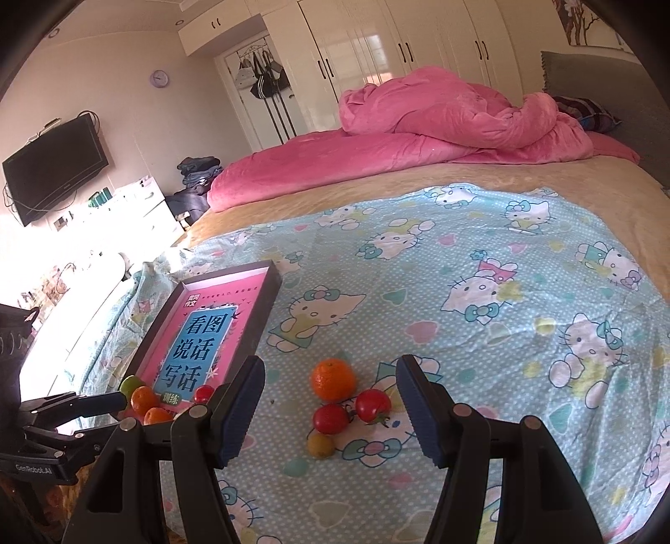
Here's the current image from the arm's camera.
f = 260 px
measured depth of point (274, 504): 0.163m
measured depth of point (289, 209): 0.619m
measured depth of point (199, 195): 1.608m
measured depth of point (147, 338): 0.357m
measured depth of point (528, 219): 0.333m
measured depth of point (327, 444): 0.192m
